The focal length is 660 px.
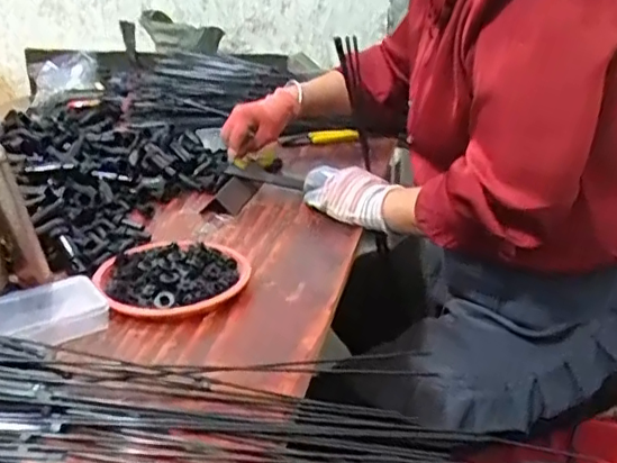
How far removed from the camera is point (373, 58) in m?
1.040

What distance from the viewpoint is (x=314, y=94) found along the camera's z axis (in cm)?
106.5

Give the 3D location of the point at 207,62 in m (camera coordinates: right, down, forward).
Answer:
(-0.216, -0.361, 1.403)

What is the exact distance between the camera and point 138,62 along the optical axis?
4.883 feet

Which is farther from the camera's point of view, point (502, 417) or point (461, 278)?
point (461, 278)

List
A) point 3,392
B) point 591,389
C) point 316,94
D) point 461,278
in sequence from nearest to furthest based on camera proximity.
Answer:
point 3,392 < point 591,389 < point 461,278 < point 316,94

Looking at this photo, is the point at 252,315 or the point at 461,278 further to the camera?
the point at 461,278

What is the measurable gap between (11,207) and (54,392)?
20.7 centimetres

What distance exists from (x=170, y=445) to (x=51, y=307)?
24.0cm

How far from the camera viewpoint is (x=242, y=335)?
61.9 centimetres

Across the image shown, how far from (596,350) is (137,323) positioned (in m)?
0.538

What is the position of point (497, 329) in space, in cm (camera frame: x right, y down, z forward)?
(23.9, 12.4, 83.0)

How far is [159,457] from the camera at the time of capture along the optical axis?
1.504ft

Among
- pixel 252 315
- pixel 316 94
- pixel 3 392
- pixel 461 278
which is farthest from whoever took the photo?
pixel 316 94

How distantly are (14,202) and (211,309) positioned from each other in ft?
0.693

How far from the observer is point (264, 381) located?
0.523 meters

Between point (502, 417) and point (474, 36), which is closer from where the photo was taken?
point (474, 36)

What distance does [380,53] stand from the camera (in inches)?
40.96

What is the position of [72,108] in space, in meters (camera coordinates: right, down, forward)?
(-0.483, -0.252, 1.343)

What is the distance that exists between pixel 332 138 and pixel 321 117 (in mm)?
48

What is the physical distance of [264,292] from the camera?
68.7cm

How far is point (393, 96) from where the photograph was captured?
1.036 metres

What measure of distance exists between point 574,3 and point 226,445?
472mm
